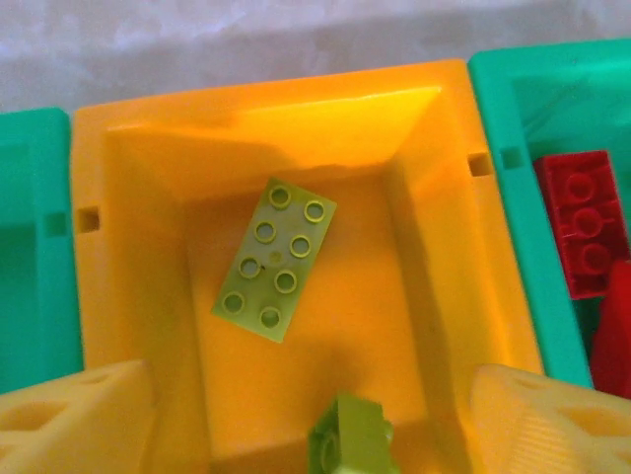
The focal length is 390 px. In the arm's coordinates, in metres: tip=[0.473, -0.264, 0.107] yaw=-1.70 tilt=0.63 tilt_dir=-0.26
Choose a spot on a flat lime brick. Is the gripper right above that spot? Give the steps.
Flat lime brick: at (276, 259)
Spot straight below the gripper: (294, 347)
Offset right in the image: about -0.009 m
Offset up in the image: about 0.038 m
Image right, in the arm's axes = (cos(yaw), sin(yaw)) = (cos(-1.70), sin(-1.70)) = (-0.129, -0.992)
Image up, in the arm's axes = (-sin(yaw), cos(yaw)) = (0.992, -0.129)
Move = offset right * image right + offset up * image up = -0.009 * (-0.129, -0.992) + 0.038 * (0.992, -0.129) = (0.039, 0.004) m
New position = tip + move = (0.473, -0.264) + (0.039, 0.004) = (0.512, -0.260) m
Length of the move = sqrt(0.039^2 + 0.004^2) = 0.039 m
Lined up (within 0.02 m)? 0.039 >= 0.02, so no
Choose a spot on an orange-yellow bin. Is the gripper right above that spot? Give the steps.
Orange-yellow bin: at (138, 296)
Spot straight below the gripper: (294, 347)
Offset right in the image: about -0.050 m
Offset up in the image: about 0.021 m
Image right, in the arm's axes = (cos(yaw), sin(yaw)) = (cos(-1.70), sin(-1.70)) = (-0.129, -0.992)
Image up, in the arm's axes = (-sin(yaw), cos(yaw)) = (0.992, -0.129)
Move = offset right * image right + offset up * image up = -0.050 * (-0.129, -0.992) + 0.021 * (0.992, -0.129) = (0.027, 0.047) m
New position = tip + move = (0.473, -0.264) + (0.027, 0.047) = (0.500, -0.217) m
Length of the move = sqrt(0.027^2 + 0.047^2) = 0.054 m
Lined up (within 0.02 m)? 0.054 >= 0.02, so no
